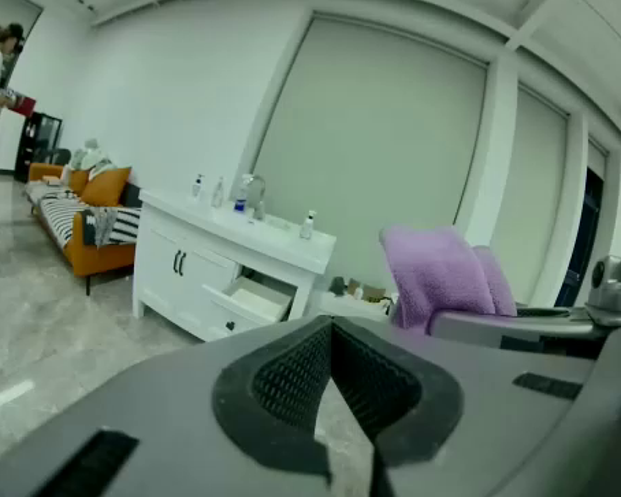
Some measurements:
Prompt: Report the depth value at the cabinet near x=222, y=263.
Options: 1353 millimeters | 904 millimeters | 2026 millimeters
Response: 904 millimeters

Prompt: Depth check: is the towel near x=441, y=271 in front of the spot at pixel x=261, y=225 from the camera's point of view?
Options: No | Yes
Response: Yes

Prompt: How far is the towel near x=441, y=271 away from the spot at pixel x=162, y=66?
Options: 629 millimeters | 1258 millimeters | 315 millimeters | 2516 millimeters
Response: 2516 millimeters

Prompt: Quick one: depth of the spot at pixel x=257, y=81?
Options: 1749 millimeters | 1159 millimeters | 769 millimeters | 2639 millimeters
Response: 1159 millimeters

Prompt: Compute the depth of the spot at pixel x=316, y=40 in camera coordinates.
Options: 453 millimeters | 1170 millimeters | 728 millimeters
Response: 1170 millimeters

Prompt: In this picture, how far from the camera is the spot at pixel x=512, y=174?
Options: 2437 millimeters | 1095 millimeters | 1634 millimeters
Response: 1095 millimeters

Prompt: Estimate the real-world distance between the cabinet near x=222, y=263 and the spot at pixel x=257, y=81.
Options: 1260 millimeters | 8531 millimeters | 2384 millimeters | 4509 millimeters
Response: 1260 millimeters

Prompt: Not the pixel distance, the real one: how far is the spot at pixel x=261, y=225 from the spot at pixel x=342, y=91?
Options: 1136 millimeters | 554 millimeters | 2327 millimeters | 4768 millimeters
Response: 1136 millimeters

